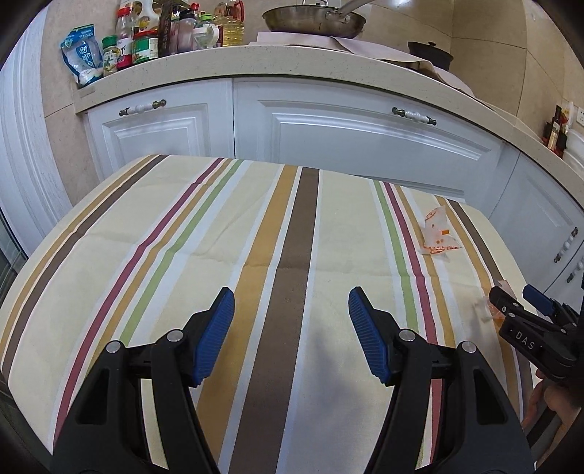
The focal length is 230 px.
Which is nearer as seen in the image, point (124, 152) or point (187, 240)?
point (187, 240)

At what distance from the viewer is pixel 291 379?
0.454ft

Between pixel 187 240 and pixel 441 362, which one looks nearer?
pixel 441 362

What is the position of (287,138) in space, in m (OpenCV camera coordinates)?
(-0.012, -0.208, 0.450)

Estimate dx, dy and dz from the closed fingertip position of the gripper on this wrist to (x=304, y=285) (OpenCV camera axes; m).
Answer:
(0.011, 0.011, 0.072)

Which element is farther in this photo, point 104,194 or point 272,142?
point 272,142

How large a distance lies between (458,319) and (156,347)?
25.0cm

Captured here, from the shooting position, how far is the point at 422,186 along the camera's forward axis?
1.792 feet

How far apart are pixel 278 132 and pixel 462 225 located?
0.399 m

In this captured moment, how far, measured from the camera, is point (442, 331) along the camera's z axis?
6.51 inches

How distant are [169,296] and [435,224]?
0.305 m

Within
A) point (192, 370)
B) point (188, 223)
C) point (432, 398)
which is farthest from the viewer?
point (188, 223)

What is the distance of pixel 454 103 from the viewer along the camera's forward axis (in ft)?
1.165

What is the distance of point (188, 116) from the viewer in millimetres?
381

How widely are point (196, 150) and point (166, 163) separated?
3.18 inches

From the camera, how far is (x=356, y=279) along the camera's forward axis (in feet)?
0.690

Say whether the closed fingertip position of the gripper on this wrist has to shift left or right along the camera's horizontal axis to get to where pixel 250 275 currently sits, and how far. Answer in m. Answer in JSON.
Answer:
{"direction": "left", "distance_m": 0.039}

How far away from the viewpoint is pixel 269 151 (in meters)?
0.470

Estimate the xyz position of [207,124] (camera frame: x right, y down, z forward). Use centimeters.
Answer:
(-17.5, -23.0, 40.0)

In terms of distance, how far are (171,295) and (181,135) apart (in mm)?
374

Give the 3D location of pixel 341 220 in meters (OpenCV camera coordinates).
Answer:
(0.061, -0.020, 0.279)

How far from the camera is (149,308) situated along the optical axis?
0.544 feet

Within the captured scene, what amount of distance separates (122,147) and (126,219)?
0.982 ft

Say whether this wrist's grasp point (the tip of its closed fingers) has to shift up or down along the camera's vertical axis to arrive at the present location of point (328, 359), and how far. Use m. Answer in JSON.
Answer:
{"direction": "down", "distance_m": 0.059}

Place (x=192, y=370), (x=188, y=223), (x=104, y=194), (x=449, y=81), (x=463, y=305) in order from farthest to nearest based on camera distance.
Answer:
(x=449, y=81) > (x=104, y=194) > (x=188, y=223) > (x=463, y=305) > (x=192, y=370)

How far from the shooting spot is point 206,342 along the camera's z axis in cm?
7.8

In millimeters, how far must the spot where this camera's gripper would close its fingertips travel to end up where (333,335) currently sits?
67
